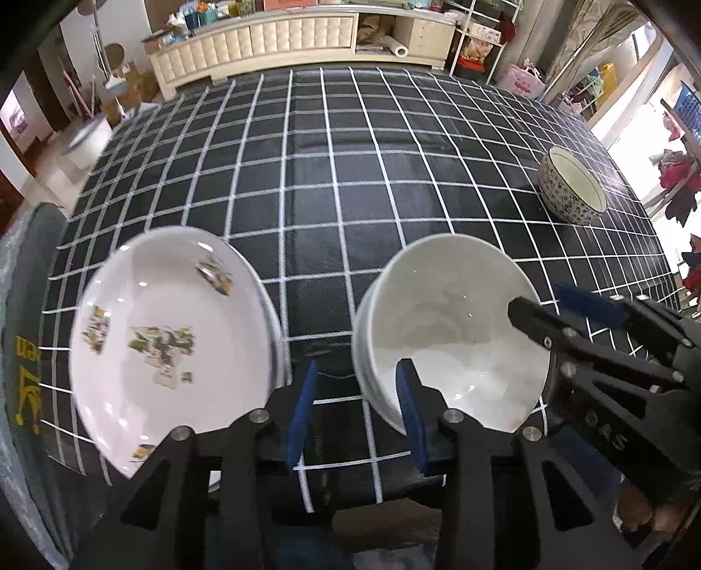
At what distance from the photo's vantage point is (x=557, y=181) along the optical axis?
0.212 metres

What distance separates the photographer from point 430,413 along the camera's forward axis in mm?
80

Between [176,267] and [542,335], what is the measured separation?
0.228 metres

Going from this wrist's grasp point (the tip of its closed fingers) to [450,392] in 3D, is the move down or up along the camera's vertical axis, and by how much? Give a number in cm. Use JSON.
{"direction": "down", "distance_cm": 2.7}

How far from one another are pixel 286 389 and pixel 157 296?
0.144m

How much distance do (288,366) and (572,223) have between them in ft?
1.119

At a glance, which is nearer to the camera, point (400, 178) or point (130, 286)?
point (130, 286)

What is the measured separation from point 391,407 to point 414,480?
3.80 inches

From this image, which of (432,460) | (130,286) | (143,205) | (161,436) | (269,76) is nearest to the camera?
(432,460)

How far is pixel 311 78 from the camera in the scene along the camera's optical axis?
32.0cm

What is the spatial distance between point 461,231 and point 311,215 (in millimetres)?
136

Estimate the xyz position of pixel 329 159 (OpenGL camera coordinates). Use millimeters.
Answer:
(-25, 138, -249)

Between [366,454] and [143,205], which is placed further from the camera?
[143,205]

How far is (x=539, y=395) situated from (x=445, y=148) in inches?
10.92

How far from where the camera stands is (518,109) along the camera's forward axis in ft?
1.166

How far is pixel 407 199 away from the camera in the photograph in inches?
9.33

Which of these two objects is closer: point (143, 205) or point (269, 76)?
point (143, 205)

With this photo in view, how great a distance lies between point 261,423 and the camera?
0.237 feet

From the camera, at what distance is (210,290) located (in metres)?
0.166

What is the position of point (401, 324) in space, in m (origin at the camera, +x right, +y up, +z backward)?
(0.029, -0.019, -0.161)

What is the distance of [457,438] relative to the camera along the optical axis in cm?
6.6

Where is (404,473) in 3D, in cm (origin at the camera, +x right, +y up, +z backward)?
(3.5, -12.6, -15.6)

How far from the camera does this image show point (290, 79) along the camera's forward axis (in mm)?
319

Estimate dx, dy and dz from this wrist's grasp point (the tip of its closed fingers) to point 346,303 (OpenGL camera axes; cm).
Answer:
(-0.5, 2.8, -6.7)

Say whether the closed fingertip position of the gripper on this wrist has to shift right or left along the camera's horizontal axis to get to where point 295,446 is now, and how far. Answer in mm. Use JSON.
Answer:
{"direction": "left", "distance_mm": 18}

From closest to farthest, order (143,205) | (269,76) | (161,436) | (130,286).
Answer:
(161,436) < (130,286) < (143,205) < (269,76)

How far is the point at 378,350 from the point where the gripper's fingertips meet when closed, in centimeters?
2.7
